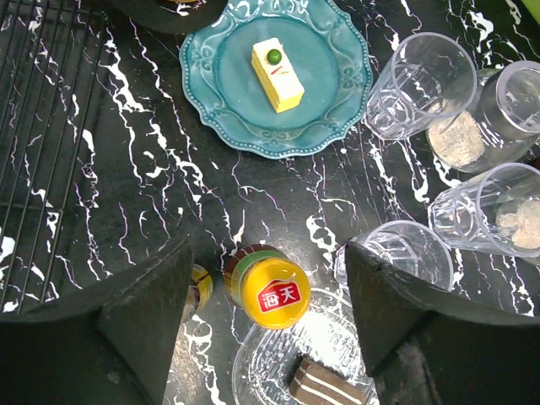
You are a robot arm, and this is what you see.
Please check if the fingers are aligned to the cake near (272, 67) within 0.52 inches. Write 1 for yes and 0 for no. 0
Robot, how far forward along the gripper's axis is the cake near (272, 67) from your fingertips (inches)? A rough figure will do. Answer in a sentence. That'd be 9 inches.
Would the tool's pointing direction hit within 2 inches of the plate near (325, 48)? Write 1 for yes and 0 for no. 0
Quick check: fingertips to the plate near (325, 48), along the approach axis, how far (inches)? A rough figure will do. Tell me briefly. About 12 inches, forward only.
